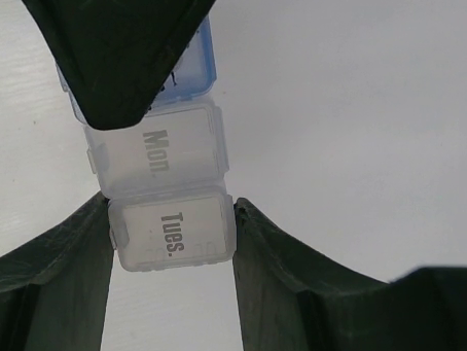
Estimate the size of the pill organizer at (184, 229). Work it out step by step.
True size: about 4.0 cm
Edges: (111, 238), (233, 222)
Size in the image = sqrt((233 - 111)^2 + (238 - 222)^2) = 123 px
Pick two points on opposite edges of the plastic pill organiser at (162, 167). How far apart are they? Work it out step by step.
True size: about 4.5 cm
Edges: (88, 158), (224, 139)
Size in the image = sqrt((224 - 88)^2 + (158 - 139)^2) = 137 px
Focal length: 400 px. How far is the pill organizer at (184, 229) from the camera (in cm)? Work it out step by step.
Distance from the camera = focal length * true size / size in the image = 400 * 4.0 / 123 = 13.0 cm
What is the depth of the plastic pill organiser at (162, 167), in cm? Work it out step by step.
Distance from the camera = focal length * true size / size in the image = 400 * 4.5 / 137 = 13.1 cm
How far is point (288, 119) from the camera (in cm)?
32.9
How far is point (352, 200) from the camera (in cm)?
35.6
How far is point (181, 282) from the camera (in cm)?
35.1
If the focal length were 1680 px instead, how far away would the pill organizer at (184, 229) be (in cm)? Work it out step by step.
Distance from the camera = focal length * true size / size in the image = 1680 * 4.0 / 123 = 54.6 cm
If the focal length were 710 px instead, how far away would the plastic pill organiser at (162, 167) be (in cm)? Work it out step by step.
Distance from the camera = focal length * true size / size in the image = 710 * 4.5 / 137 = 23.3 cm
